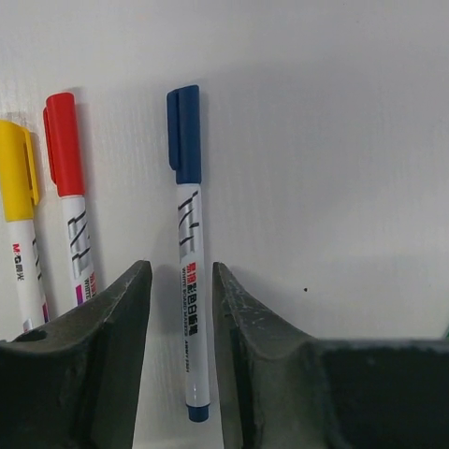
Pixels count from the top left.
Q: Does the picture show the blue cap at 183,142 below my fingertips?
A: No
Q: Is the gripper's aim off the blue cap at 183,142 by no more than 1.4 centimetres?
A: No
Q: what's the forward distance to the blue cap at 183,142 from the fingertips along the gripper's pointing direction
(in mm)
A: About 42 millimetres
